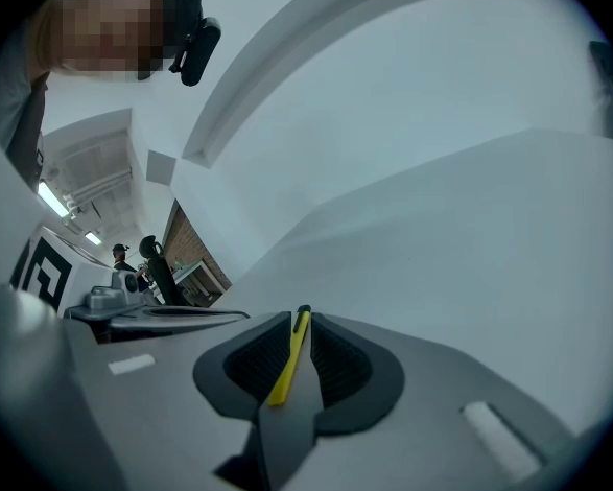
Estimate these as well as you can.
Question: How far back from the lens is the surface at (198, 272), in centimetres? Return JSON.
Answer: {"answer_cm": 240}

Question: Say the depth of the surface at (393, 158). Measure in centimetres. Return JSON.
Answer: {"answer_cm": 49}

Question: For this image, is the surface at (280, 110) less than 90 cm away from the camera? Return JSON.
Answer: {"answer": true}

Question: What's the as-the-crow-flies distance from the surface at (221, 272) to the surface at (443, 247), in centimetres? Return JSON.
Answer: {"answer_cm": 227}

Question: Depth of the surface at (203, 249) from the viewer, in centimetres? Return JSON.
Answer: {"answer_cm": 189}

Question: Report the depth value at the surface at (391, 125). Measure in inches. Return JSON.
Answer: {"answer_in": 17}

